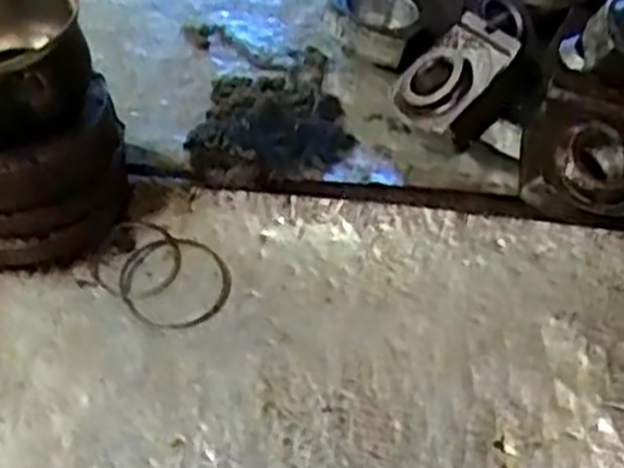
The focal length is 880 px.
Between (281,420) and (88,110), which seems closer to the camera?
(281,420)

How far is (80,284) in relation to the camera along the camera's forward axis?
1056mm

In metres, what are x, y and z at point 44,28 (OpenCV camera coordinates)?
(-0.339, -0.261, 1.095)

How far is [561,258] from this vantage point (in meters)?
1.040

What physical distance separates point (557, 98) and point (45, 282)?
65.2 cm

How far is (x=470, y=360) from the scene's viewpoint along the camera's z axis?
98.9cm

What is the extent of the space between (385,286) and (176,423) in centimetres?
28.6

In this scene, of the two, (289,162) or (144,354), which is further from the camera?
(289,162)

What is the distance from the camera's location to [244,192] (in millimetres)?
1100

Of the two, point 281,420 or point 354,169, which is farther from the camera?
point 354,169

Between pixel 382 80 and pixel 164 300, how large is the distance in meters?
0.465

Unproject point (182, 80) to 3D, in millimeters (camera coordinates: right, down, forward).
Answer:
(-196, -234, 1327)

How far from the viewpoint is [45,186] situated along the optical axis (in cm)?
101.6

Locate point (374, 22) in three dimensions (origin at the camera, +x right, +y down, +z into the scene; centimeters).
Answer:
(9.5, -32.3, 134.6)

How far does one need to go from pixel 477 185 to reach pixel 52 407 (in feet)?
1.906

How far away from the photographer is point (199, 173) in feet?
3.792

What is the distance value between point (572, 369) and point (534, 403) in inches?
2.25

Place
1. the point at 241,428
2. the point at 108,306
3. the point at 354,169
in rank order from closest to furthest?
1. the point at 241,428
2. the point at 108,306
3. the point at 354,169

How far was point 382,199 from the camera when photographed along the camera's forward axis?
108.5cm

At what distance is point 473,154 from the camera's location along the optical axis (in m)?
1.140

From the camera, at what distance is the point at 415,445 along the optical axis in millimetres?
930

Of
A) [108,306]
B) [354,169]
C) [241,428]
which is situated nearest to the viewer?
[241,428]

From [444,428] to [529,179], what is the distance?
1.021 ft
